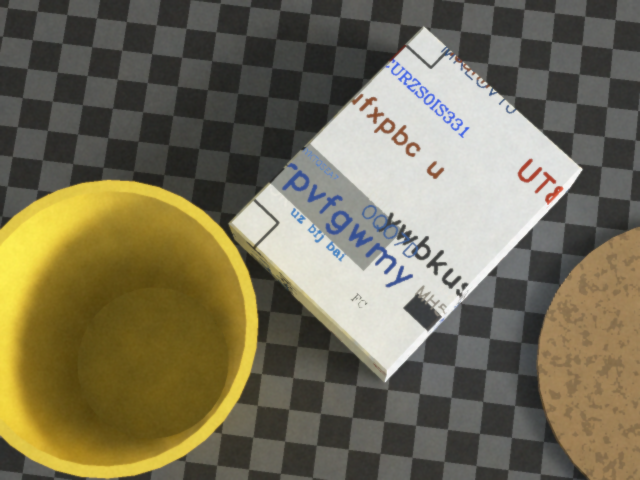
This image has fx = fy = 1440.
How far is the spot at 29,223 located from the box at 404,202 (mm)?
121
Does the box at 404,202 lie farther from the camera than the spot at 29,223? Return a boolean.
True
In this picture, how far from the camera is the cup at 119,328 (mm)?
462
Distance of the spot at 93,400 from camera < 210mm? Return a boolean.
False
